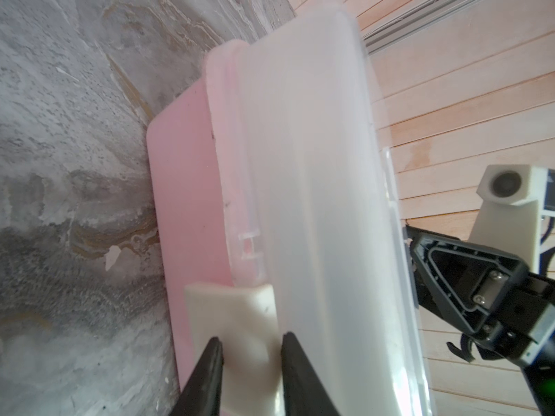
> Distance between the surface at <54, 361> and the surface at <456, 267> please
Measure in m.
0.274 meters
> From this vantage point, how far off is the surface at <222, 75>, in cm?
10.2 centimeters
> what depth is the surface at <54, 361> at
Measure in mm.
90 millimeters
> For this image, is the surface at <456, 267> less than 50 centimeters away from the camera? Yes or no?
yes
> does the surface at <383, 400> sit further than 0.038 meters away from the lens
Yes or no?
yes
